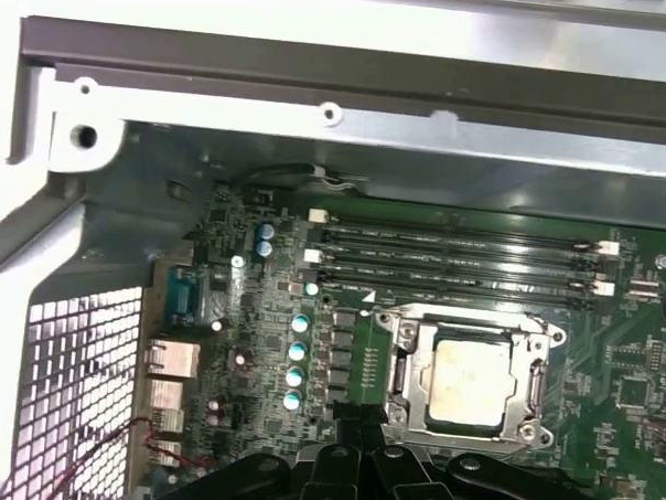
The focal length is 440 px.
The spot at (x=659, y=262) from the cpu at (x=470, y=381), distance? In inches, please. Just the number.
4.8

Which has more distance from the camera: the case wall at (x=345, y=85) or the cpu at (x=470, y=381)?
cpu

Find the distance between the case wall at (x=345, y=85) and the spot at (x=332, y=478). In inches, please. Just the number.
3.4

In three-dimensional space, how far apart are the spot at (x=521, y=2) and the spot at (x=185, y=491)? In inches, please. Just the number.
11.7

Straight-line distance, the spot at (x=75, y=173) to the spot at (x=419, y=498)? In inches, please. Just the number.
4.1

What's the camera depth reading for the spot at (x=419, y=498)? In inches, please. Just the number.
3.6

